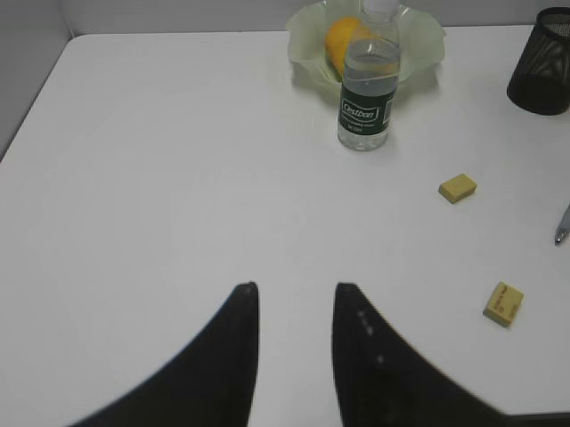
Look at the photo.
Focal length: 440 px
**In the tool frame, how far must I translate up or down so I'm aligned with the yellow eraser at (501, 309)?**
down by 14.3 centimeters

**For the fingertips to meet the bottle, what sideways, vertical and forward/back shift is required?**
right by 8.0 centimeters, then up by 5.3 centimeters, then forward by 34.8 centimeters

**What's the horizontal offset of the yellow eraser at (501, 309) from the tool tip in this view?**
right by 17.5 centimeters

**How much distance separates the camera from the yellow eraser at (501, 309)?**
36.3 centimeters

